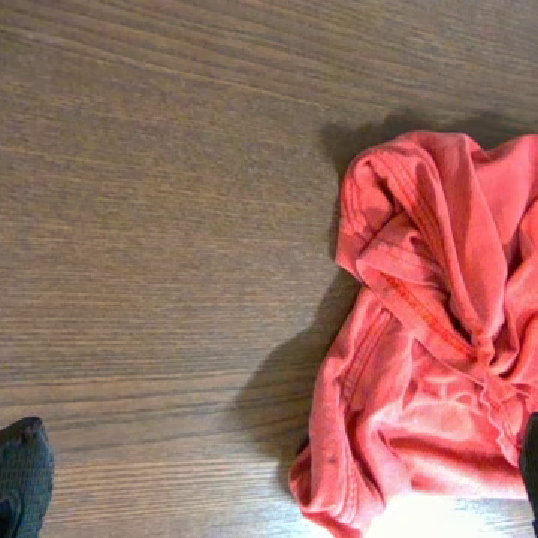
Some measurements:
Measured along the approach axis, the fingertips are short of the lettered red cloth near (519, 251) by 7 inches.
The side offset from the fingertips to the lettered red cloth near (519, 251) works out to 5 inches to the right.
